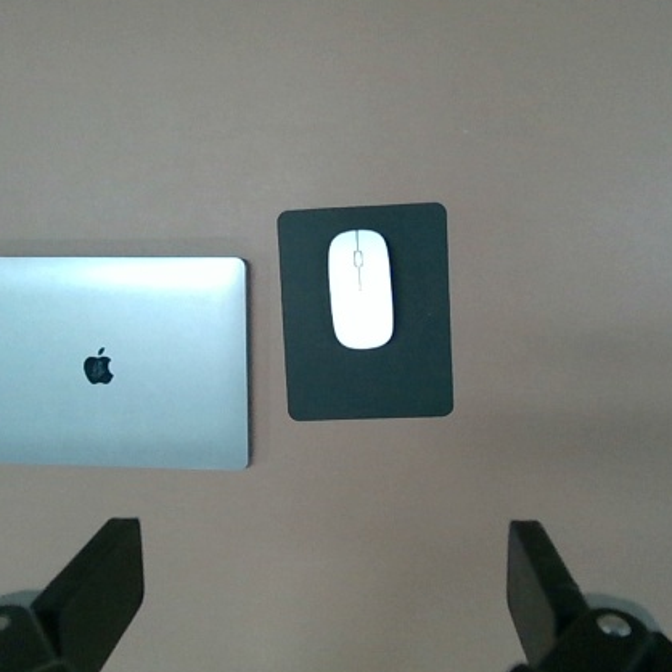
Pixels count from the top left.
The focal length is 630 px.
The white mouse length?
A: 329 millimetres B: 163 millimetres C: 114 millimetres D: 231 millimetres
Answer: C: 114 millimetres
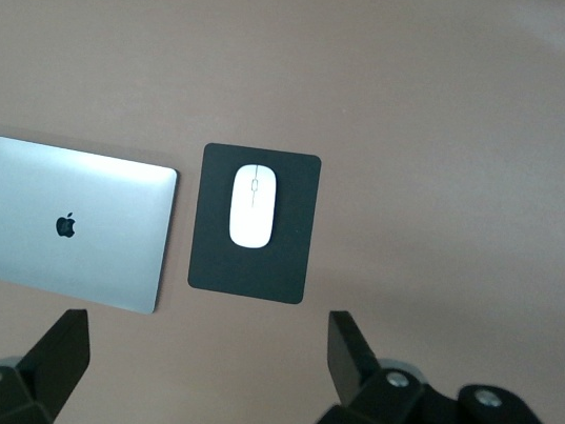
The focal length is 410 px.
The mouse length?
A: 58 millimetres B: 116 millimetres
Answer: B: 116 millimetres
